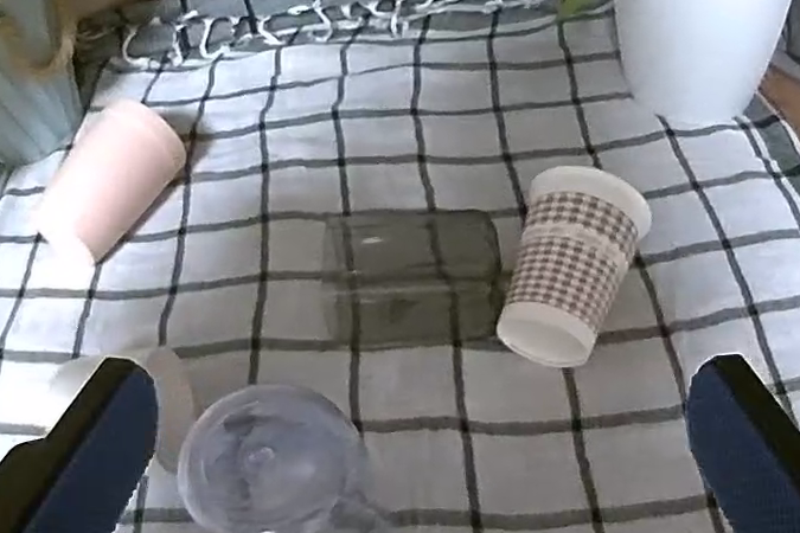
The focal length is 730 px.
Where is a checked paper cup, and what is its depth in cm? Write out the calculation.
Location: (571, 264)
Edge pixels: (521, 354), (606, 172)
Size in pixels = √((606 − 521)² + (354 − 172)²) = 201 px
True size ≈ 10.9 cm
Depth = focal length × true size ÷ size in pixels = 730 × 10.9 ÷ 201 = 39.6 cm
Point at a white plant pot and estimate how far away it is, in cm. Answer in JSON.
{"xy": [702, 15], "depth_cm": 44.6}
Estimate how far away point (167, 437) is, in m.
0.344
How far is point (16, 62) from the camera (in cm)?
50.4
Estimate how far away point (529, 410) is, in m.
0.367
